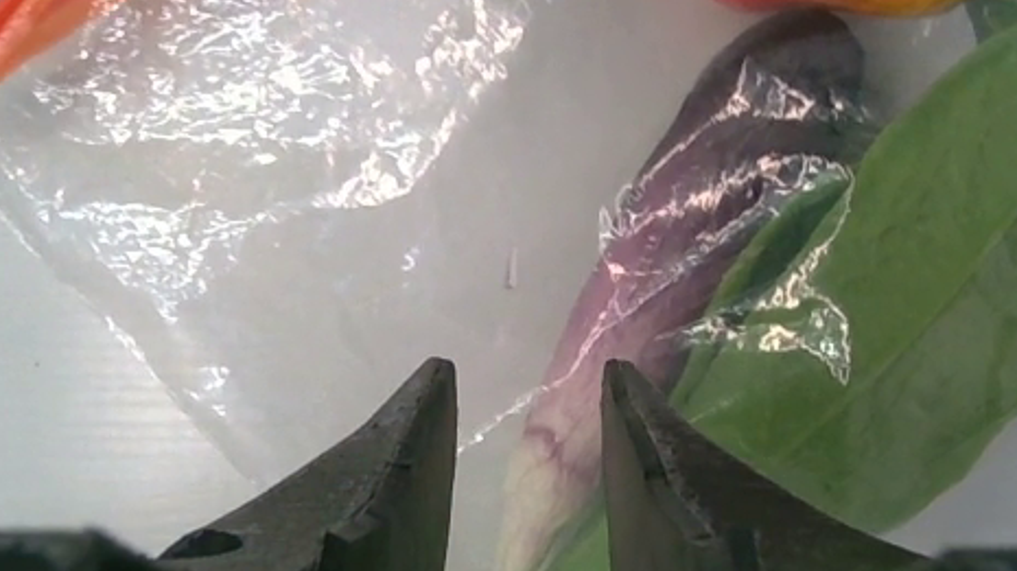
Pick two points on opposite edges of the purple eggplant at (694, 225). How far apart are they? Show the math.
True size ≈ 14.3 cm
Endpoints: (512, 459), (847, 30)
Apparent size = √((847 − 512)² + (459 − 30)²) = 544 px
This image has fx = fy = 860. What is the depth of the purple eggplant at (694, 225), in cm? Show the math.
Depth = focal length × true size ÷ apparent size = 860 × 14.3 ÷ 544 = 22.6 cm
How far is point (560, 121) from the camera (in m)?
0.255
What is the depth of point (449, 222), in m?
0.255
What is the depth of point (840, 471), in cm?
19.6
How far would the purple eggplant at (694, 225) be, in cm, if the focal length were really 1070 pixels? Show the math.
Depth = focal length × true size ÷ apparent size = 1070 × 14.3 ÷ 544 = 28.1 cm
